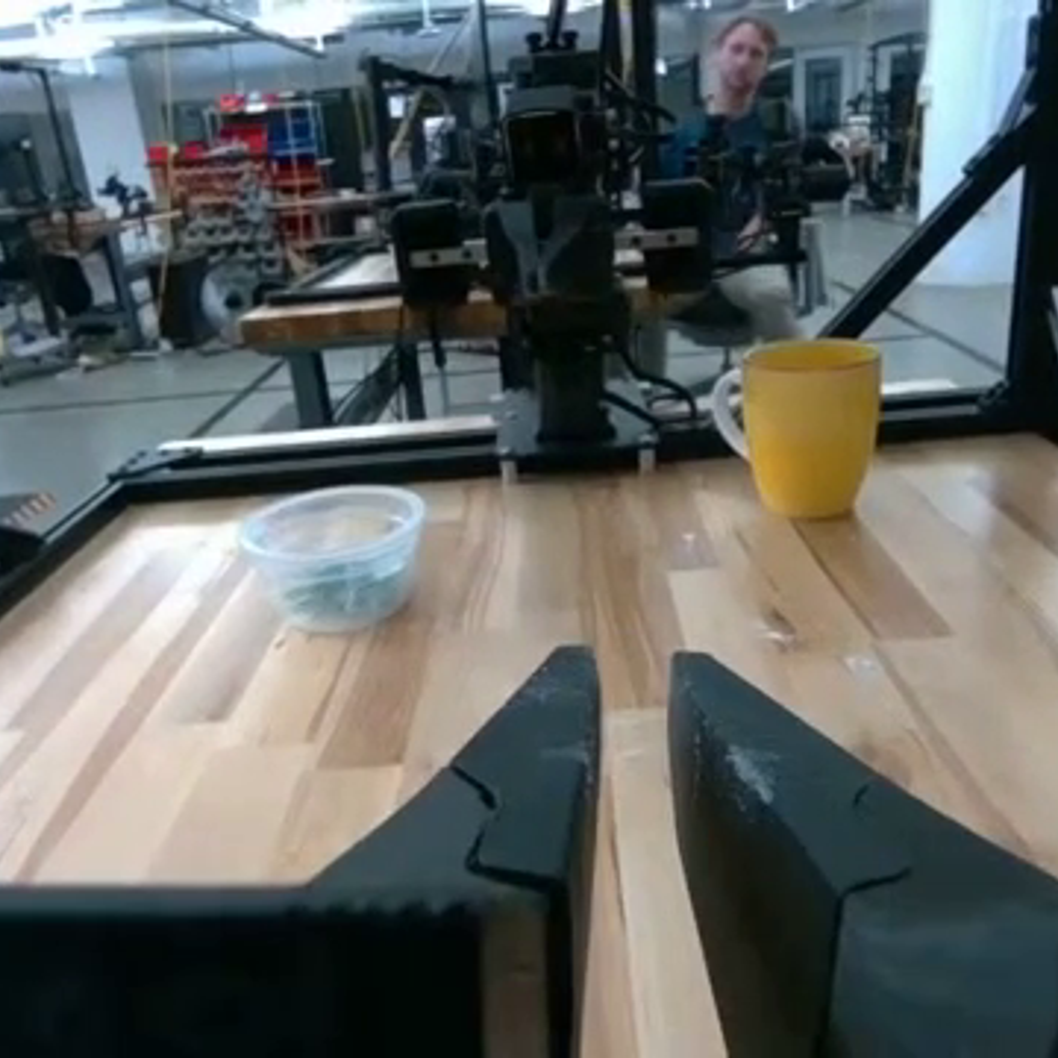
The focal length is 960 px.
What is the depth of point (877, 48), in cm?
425.0
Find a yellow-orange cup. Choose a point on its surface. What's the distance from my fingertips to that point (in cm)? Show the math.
Where the fingertips would meet: at (645, 705), depth ≈ 11.0 cm
Yellow-orange cup: at (806, 380), depth ≈ 57.5 cm
Ahead = object depth - fingertip depth = 57.5 - 11.0 = 46.5 cm
Right of the fingertips ≈ 14.0 cm
Down from the fingertips ≈ -11.5 cm
Distance = sqrt(ahead^2 + right^2 + down^2) = sqrt(46.5^2 + 14.0^2 + (-11.5)^2) = 49.9 cm
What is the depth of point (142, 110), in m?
4.459
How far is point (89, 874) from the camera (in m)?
0.360
